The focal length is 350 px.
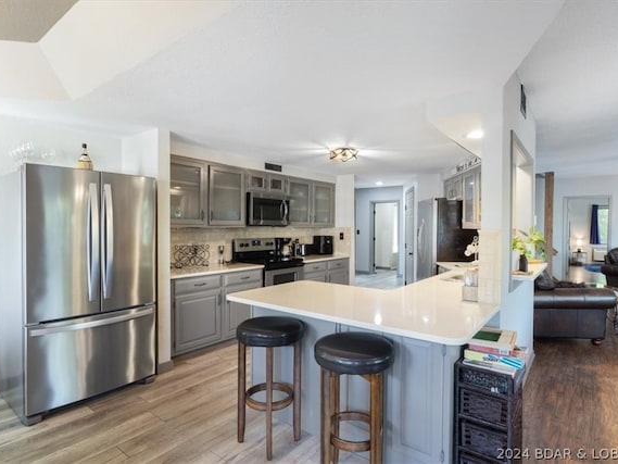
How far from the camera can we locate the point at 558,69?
2.39m

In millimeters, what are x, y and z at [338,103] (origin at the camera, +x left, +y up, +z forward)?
(-221, 957, 2629)

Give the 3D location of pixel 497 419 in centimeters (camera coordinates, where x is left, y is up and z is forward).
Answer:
(-91, -90, 168)

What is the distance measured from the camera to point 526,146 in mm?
3061

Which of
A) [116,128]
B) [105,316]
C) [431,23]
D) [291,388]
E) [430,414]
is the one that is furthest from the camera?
[116,128]

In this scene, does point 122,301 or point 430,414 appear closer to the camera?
point 430,414

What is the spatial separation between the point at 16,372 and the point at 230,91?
2529 millimetres

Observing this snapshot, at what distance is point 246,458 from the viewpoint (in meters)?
2.11

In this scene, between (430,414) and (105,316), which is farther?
(105,316)

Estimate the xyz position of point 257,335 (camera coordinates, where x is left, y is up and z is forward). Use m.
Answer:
(0.30, -0.61, 2.11)

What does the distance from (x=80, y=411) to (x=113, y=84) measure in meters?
2.35

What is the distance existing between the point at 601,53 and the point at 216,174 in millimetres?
3632

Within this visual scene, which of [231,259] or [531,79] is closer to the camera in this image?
[531,79]

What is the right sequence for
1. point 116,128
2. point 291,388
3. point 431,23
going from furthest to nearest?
point 116,128
point 291,388
point 431,23

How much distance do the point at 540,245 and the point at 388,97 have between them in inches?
86.9

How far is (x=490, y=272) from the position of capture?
2.22 meters

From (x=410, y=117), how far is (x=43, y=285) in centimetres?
305

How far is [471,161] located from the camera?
14.7ft

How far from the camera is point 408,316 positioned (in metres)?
1.92

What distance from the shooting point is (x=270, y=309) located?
242 cm

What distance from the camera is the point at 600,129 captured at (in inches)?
153

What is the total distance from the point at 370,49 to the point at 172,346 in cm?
319

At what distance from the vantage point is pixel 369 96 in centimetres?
246
